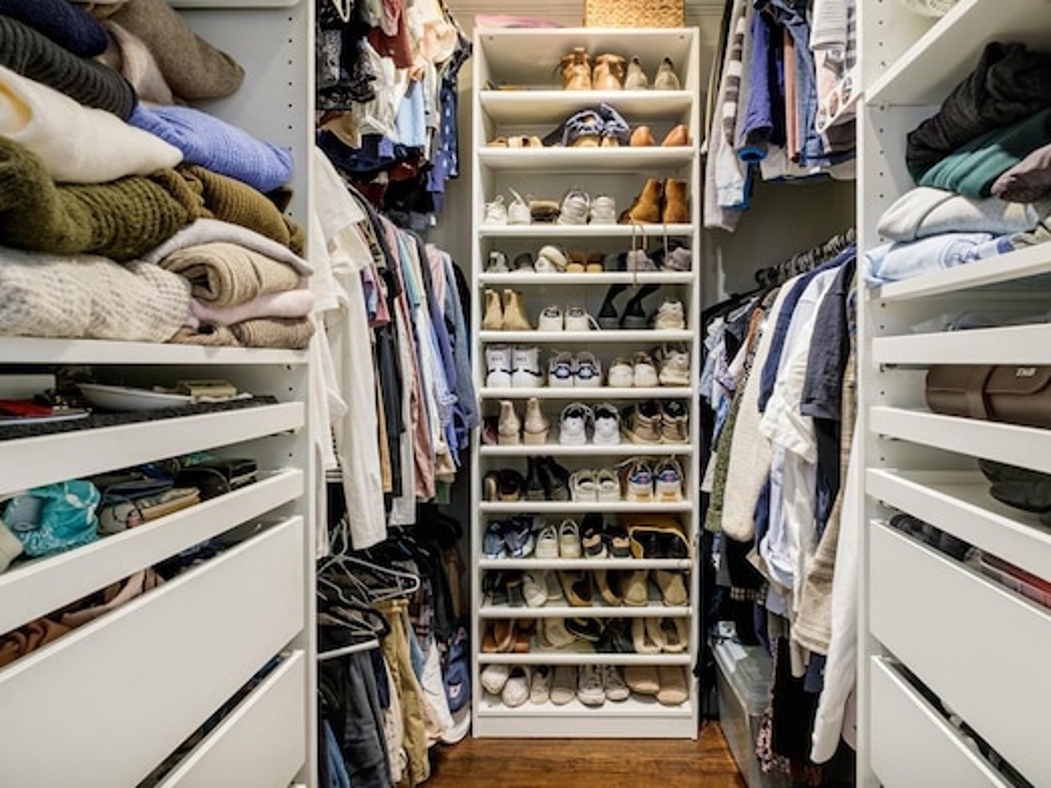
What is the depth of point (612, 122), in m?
1.979
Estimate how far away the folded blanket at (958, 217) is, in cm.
79.6
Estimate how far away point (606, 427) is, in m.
1.985
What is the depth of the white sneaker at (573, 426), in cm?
199.2
